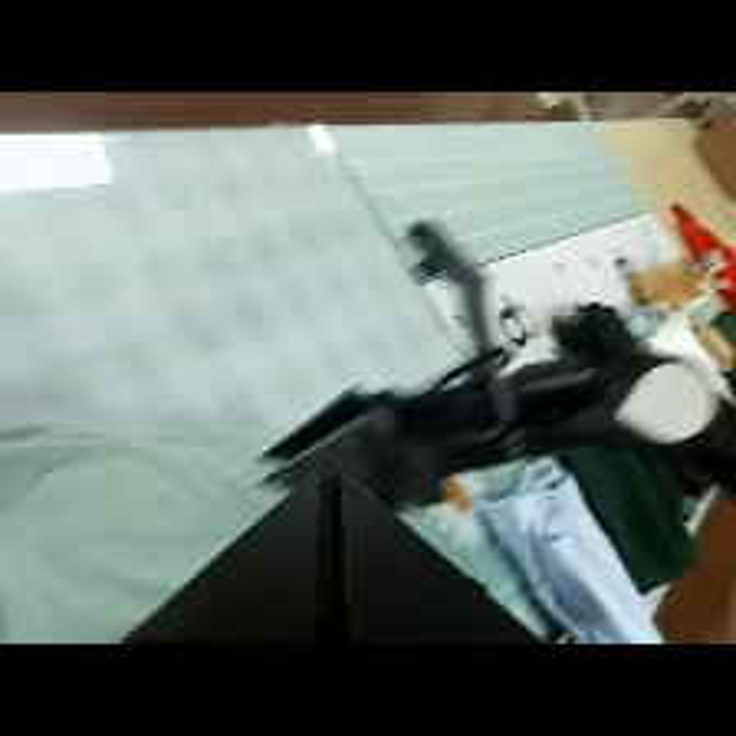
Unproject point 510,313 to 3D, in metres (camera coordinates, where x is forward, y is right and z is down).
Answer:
(1.190, 0.253, -0.101)

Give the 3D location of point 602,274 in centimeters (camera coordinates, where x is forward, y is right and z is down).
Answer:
(150.8, 49.6, -20.4)

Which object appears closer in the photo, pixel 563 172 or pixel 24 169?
pixel 24 169

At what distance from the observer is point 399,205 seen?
1.082 m

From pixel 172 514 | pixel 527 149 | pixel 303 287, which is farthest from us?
pixel 527 149

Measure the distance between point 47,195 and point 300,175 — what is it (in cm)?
35.0

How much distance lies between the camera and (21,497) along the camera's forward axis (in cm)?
54.6

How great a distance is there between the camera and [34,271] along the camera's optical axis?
640mm

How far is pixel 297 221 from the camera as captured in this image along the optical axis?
2.975ft

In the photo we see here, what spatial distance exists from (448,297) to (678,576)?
0.492m

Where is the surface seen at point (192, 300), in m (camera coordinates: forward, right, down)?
(0.741, -0.141, -0.075)

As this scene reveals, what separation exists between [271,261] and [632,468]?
0.611m

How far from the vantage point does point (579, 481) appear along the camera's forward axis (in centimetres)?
104.7

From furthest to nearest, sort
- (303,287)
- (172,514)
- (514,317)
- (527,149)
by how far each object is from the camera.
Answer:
(527,149), (514,317), (303,287), (172,514)

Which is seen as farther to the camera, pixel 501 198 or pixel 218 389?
pixel 501 198

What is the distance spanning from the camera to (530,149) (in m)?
1.526

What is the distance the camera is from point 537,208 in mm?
1404

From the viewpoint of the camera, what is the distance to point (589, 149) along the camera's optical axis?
69.79 inches

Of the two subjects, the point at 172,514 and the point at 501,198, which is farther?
the point at 501,198

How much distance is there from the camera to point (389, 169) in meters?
1.113

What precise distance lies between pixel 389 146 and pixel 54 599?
830 millimetres

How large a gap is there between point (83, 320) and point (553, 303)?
0.863 m

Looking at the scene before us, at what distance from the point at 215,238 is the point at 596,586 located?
0.561 meters
